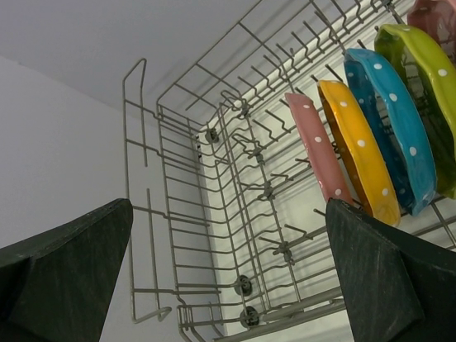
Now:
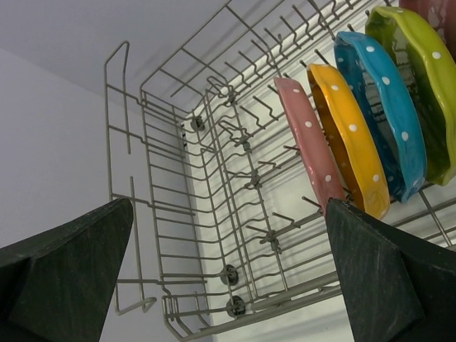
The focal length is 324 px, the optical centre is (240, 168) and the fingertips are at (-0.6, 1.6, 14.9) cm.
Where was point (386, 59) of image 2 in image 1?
[393, 75]
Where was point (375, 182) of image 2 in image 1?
[384, 195]
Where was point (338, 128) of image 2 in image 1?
[346, 143]
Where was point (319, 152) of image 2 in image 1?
[329, 166]
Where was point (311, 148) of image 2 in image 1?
[321, 162]
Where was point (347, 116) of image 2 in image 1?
[355, 132]
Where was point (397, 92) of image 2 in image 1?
[404, 108]
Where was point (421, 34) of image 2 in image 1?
[427, 52]
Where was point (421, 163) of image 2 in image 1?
[431, 176]
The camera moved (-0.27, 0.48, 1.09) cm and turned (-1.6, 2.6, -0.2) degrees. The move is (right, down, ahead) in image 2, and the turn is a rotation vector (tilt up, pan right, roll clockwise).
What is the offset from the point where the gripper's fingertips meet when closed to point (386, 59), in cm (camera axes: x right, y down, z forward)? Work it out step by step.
In image 1: (393, 75)
Lens distortion: small
With the camera's turn undone = (393, 75) rotated by (1.6, -2.6, 0.2) degrees = (377, 68)
Disparity in x = 377 - 386 = -9 px, too small to triangulate
Estimated depth: about 27.4 cm
Right of the camera: about 12.5 cm
Down from the camera: about -9.4 cm
From the fingertips = (right, down, depth) - fingertips = (12.5, -9.4, 27.4) - (-0.6, 1.6, 14.9) = (13.1, -11.0, 12.5) cm
Would the fingertips close on that exact spot? no
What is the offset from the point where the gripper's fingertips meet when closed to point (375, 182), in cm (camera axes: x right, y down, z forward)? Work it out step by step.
In image 1: (384, 195)
Lens distortion: small
With the camera's turn undone = (384, 195) rotated by (1.6, -2.6, 0.2) degrees = (366, 186)
Disparity in x = 366 - 375 = -9 px, too small to triangulate
Estimated depth: about 27.8 cm
Right of the camera = (x - centre x) * depth / focal length = (375 - 240) * 27.8 / 324 = 11.6 cm
Down from the camera = (y - centre y) * depth / focal length = (182 - 168) * 27.8 / 324 = 1.2 cm
From the fingertips = (right, down, depth) - fingertips = (11.6, 1.2, 27.8) - (-0.6, 1.6, 14.9) = (12.2, -0.4, 12.9) cm
Would the fingertips close on that exact spot? no
